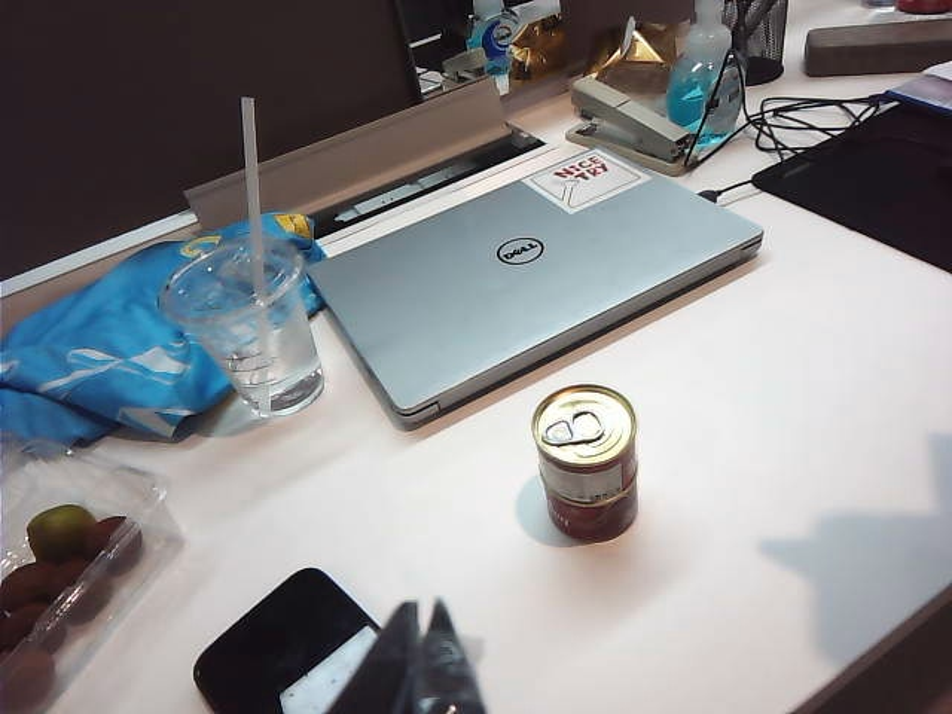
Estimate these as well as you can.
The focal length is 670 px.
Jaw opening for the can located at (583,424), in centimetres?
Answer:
Roughly 5.0cm.
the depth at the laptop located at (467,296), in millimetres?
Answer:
About 535mm from the camera.
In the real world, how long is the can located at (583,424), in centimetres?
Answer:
Looks like 8.7cm.
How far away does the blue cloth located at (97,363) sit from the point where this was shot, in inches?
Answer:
20.2in, roughly.
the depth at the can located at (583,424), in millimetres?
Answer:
Its depth is about 354mm.
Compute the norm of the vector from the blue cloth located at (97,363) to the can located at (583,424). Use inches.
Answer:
Roughly 15.1in in a straight line.
